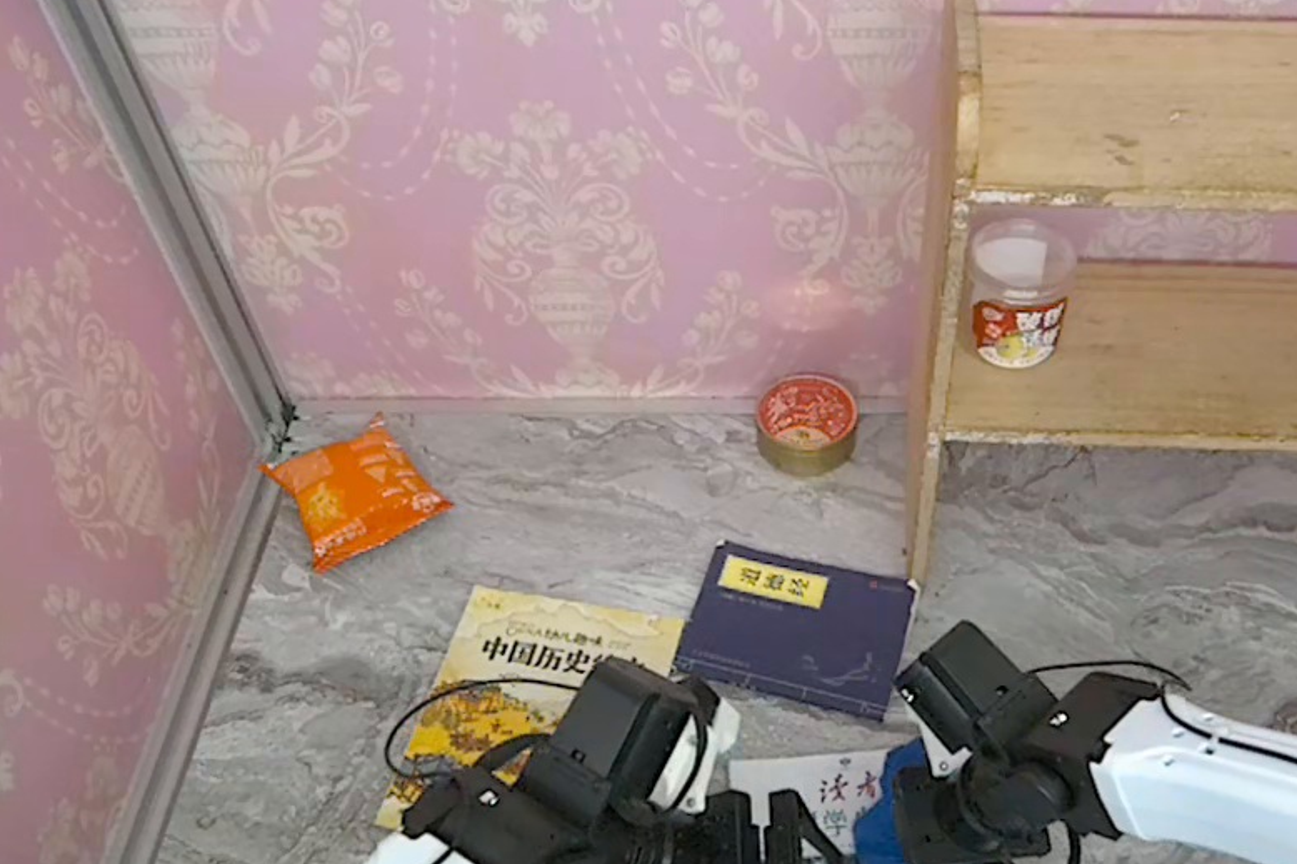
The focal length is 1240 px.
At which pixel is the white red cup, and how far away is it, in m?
(1022, 272), 0.945 m
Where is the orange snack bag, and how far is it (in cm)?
(355, 494), 111.7 cm
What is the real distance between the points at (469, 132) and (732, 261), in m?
0.25
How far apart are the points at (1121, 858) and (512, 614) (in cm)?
53.9
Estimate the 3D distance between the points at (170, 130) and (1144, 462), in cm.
91.5
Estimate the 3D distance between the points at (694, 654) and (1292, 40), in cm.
64.7
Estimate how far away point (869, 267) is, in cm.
114.6
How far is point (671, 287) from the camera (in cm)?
116.5
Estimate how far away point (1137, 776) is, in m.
0.61
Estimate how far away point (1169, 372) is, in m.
0.97
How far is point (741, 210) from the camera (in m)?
1.10
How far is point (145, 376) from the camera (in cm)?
105.6
